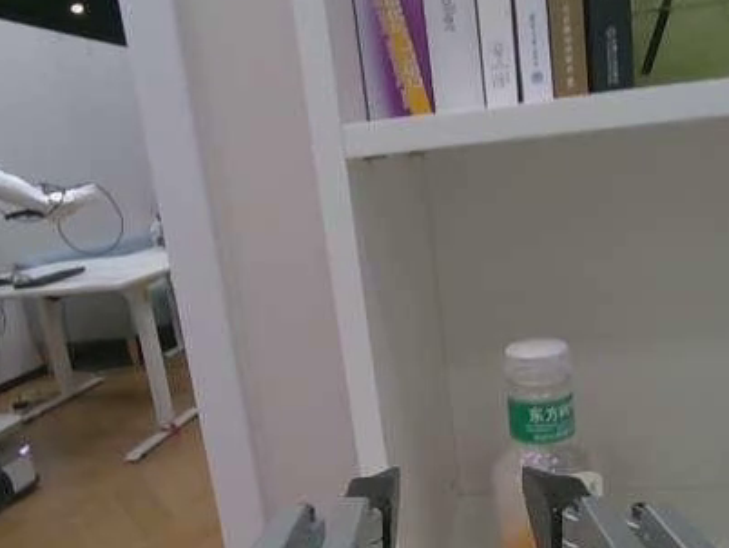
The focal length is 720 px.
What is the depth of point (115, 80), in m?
4.964
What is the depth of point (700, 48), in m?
0.455
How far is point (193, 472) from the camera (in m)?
2.710
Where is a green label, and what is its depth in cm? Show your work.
Pixel: (535, 420)
Opposite edges: (510, 423), (574, 419)
Size in the image = sqrt((574 - 510)^2 + (423 - 419)^2) = 64 px
Real size: about 3.9 cm
Distance = focal length * real size / size in the image = 720 * 3.9 / 64 = 43.9 cm
